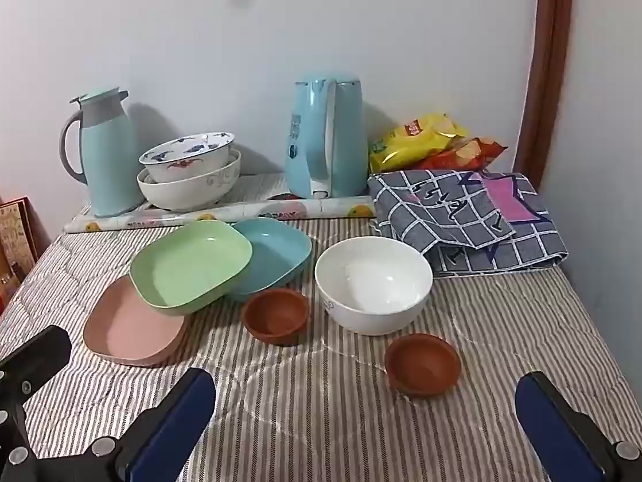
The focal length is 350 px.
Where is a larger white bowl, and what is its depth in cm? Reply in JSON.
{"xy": [373, 282], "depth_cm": 40.7}
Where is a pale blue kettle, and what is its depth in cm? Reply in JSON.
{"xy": [331, 124], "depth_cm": 47.9}
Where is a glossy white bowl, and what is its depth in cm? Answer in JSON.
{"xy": [197, 192], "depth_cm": 50.2}
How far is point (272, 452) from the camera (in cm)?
26.7
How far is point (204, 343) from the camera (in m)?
0.353
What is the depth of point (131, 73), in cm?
50.8
